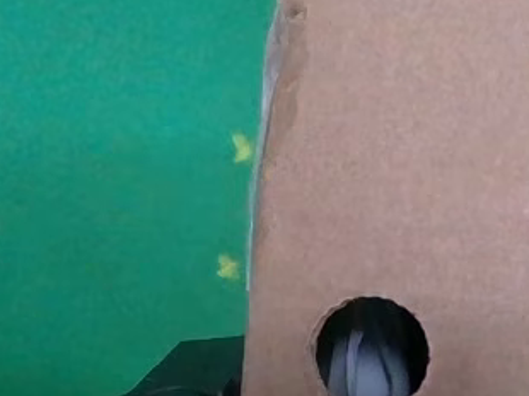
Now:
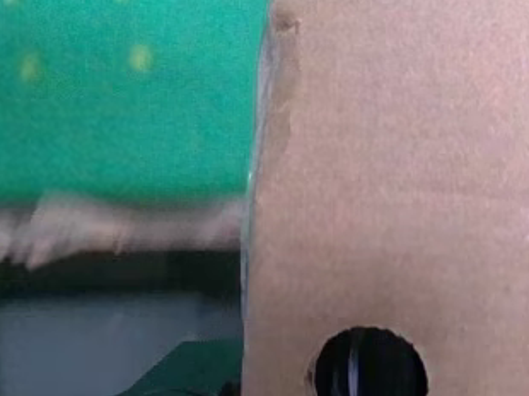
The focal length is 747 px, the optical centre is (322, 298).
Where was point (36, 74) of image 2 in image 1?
out of view
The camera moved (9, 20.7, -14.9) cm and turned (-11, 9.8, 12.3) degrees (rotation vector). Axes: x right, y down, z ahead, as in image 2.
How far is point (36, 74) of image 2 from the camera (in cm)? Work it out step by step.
Same point in image 1: out of view, so can't triangulate
Estimated depth ≈ 52.0 cm
